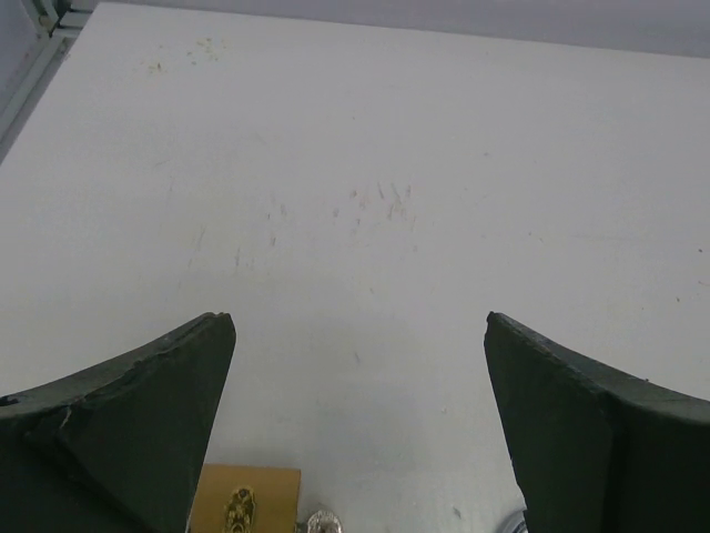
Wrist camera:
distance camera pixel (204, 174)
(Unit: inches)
12.1 in.
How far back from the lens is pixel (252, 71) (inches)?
14.9 in.
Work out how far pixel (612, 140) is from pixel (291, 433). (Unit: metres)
0.356 m.
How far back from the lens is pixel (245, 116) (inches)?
13.6 in.
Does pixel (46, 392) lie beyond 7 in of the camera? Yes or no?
No.
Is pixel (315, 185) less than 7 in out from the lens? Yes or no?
No.
